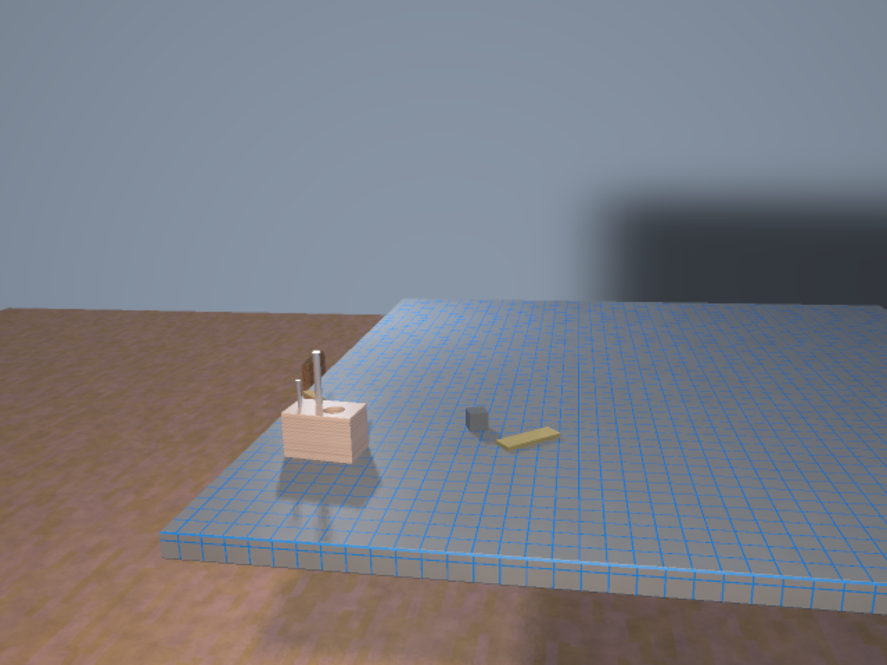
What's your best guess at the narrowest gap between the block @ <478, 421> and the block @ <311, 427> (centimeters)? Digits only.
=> 12.9
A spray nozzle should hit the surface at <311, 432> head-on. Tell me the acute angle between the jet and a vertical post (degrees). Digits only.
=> 90
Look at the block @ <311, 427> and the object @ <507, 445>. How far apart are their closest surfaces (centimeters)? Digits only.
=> 15.3
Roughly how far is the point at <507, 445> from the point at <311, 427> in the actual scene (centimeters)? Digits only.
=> 23.0
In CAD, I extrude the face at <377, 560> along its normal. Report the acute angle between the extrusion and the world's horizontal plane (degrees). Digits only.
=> 0
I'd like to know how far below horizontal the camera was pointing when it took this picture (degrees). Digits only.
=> 15
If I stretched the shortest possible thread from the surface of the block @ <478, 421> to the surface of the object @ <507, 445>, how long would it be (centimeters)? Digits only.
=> 4.2
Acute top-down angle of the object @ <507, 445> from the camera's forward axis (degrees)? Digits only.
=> 60
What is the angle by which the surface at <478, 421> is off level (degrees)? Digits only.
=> 89
